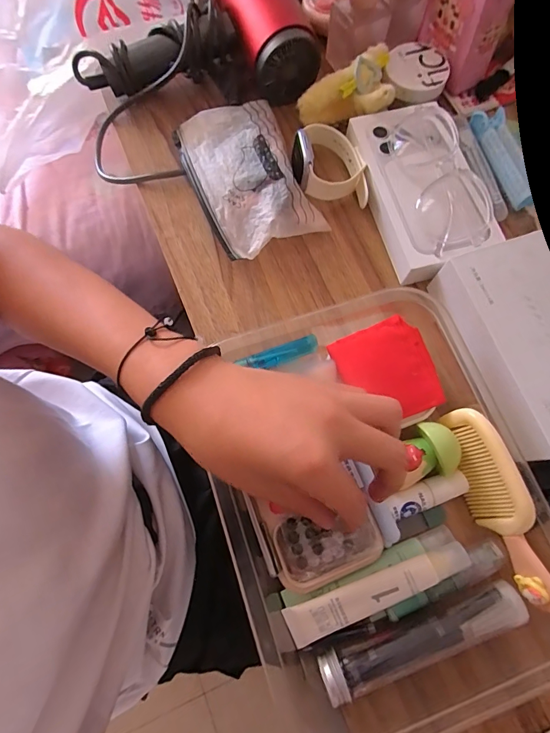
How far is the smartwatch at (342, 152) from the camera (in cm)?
36.0
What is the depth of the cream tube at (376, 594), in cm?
25.2
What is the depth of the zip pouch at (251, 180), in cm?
36.5
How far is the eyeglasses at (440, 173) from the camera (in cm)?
33.8
